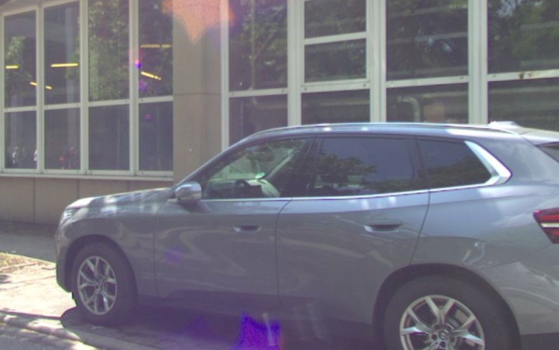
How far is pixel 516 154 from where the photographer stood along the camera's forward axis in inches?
179

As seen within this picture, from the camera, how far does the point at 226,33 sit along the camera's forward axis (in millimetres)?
10127

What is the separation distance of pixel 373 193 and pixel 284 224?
0.65 m

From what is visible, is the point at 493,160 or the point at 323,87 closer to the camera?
the point at 493,160

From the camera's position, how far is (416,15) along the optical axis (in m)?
9.21

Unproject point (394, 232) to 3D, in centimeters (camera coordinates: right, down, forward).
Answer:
(69, 34, 459)

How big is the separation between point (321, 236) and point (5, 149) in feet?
32.1

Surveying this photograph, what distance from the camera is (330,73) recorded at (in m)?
9.76

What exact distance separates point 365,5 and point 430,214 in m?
4.95

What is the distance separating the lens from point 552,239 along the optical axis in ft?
14.0

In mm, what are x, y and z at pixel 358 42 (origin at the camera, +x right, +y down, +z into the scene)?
(1022, -1731, 9649)

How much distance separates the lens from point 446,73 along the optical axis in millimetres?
8684

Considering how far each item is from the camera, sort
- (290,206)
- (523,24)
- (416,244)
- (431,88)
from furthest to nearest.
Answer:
(431,88) > (523,24) > (290,206) > (416,244)

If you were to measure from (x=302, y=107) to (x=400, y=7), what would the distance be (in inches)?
68.4

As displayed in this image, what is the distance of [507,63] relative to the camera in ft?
27.4

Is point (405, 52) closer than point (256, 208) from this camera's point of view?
No

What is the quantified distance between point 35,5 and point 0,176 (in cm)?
321

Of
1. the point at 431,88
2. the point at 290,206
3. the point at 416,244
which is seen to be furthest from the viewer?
the point at 431,88

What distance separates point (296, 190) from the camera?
5.02m

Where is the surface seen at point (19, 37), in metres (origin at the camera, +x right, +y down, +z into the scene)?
(-5.69, -2.94, 14.51)

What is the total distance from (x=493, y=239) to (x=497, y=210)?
0.18m

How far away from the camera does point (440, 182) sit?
183 inches

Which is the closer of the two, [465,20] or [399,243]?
[399,243]
